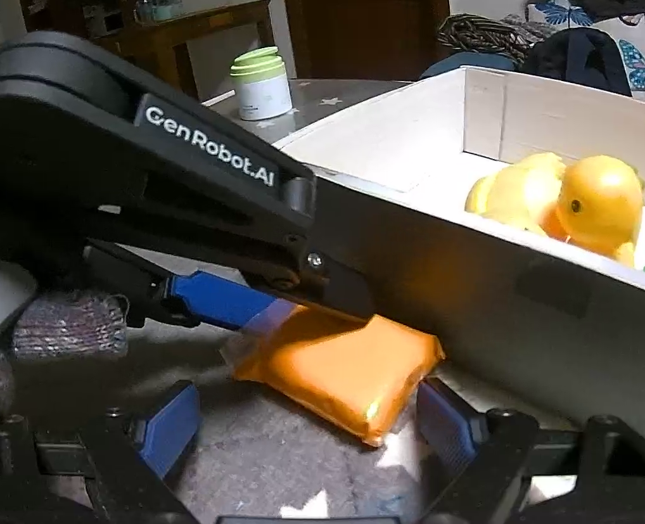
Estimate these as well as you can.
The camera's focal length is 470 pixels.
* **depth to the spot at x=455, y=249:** 5.8 inches
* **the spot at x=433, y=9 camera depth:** 73.0 inches
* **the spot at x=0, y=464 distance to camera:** 2.7 inches
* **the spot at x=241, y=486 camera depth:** 5.9 inches
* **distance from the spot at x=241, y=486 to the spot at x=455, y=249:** 4.3 inches
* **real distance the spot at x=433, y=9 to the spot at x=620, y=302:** 83.6 inches
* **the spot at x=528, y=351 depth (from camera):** 5.8 inches
